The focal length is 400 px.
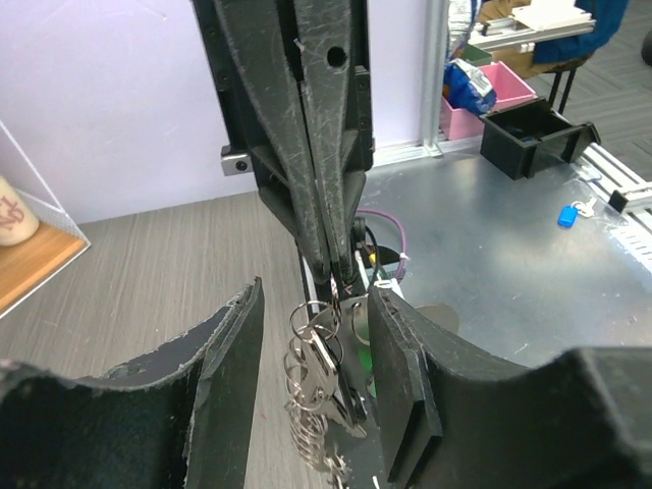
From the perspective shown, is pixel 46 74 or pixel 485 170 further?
pixel 485 170

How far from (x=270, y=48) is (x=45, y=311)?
2.140 feet

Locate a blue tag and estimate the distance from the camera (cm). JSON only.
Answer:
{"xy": [568, 215], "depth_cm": 62.1}

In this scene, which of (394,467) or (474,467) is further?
(394,467)

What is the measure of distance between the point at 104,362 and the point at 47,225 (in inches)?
14.37

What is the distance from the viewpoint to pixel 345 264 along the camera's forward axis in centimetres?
14.2

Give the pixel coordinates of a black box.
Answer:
(535, 132)

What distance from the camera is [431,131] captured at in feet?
2.613

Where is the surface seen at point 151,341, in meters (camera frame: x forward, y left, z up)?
(0.555, 0.245, -0.133)

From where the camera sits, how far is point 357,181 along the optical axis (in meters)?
0.198

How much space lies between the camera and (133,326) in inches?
22.72

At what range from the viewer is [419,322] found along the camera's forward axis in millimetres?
102

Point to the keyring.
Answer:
[311,321]

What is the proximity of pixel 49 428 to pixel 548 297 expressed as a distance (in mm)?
594

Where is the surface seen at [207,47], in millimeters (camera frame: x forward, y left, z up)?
(164, 49, 82)

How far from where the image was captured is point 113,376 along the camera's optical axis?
6.6cm

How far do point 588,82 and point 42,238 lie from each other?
3.179 meters

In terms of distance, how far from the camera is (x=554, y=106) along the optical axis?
6.030 ft

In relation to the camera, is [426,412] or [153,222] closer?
[426,412]

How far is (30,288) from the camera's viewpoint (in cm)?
64.8
